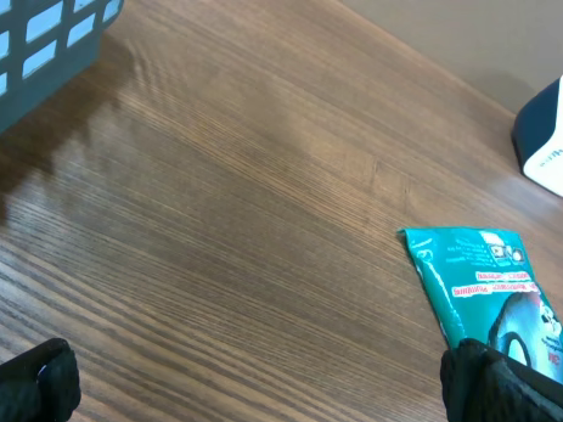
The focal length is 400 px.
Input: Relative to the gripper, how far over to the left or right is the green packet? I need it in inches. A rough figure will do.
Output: 7 inches right.
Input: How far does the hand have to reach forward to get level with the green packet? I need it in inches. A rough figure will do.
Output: About 7 inches.
